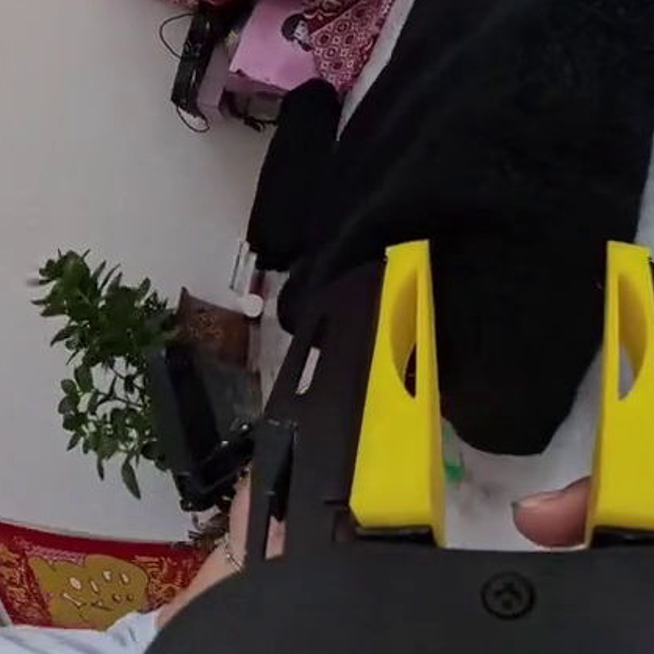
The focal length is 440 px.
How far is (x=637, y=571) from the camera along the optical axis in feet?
0.134

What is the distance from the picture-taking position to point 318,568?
0.186 ft

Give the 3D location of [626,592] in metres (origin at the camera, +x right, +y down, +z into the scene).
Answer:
(0.032, 0.034, 0.040)

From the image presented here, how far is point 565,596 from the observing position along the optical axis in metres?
0.043

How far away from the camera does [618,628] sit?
3.7cm

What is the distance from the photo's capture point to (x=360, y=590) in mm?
53

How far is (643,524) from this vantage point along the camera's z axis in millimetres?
50

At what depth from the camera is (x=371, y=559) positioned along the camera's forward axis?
55 millimetres

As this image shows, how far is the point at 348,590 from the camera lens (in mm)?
53

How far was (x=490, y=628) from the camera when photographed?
0.044 metres
